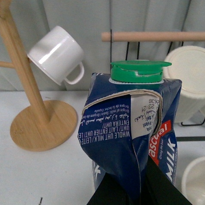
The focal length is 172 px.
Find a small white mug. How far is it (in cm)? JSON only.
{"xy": [56, 55], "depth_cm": 25.0}
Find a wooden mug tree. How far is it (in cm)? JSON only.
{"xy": [29, 85], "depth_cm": 26.8}
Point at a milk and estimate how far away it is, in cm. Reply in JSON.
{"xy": [131, 128], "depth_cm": 6.6}
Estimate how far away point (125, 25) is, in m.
0.30
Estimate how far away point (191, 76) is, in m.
0.20
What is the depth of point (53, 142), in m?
0.30
